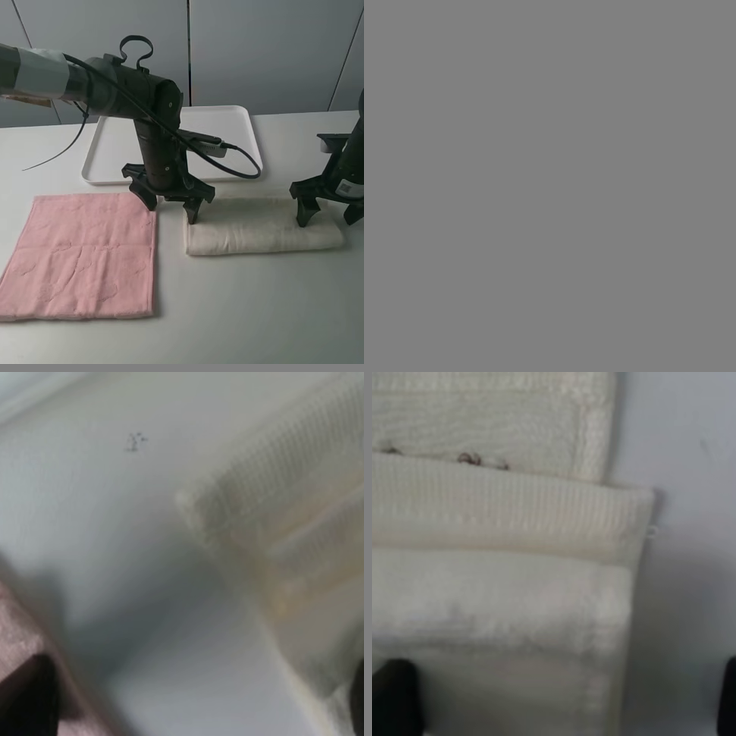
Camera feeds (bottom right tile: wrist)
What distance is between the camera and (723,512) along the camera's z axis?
0.102 m

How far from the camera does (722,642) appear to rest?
115 millimetres

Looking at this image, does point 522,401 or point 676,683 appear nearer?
point 522,401

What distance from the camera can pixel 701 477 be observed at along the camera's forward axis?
3.94 inches

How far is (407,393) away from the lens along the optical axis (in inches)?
3.84

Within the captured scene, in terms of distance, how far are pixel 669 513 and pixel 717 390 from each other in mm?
27

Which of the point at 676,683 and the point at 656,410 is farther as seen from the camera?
the point at 676,683

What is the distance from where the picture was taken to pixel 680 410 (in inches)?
3.74

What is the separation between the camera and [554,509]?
10.3cm

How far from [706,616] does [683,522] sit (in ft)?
0.082

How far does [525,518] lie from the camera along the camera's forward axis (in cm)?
10.5

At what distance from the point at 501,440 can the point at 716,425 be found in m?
0.045

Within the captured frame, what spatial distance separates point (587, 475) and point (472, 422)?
0.027m

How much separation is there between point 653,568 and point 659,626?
1.6 centimetres

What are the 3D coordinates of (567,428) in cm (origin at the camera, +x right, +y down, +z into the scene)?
(0.3, -2.6, 9.7)

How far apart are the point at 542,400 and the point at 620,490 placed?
2.5cm

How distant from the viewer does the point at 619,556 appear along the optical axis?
0.353ft

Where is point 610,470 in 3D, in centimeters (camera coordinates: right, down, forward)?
(1.2, -1.8, 10.1)

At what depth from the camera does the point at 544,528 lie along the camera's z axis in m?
0.106

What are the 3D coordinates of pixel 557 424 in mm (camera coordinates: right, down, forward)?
(1, -27, 97)

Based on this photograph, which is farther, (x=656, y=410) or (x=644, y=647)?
(x=644, y=647)
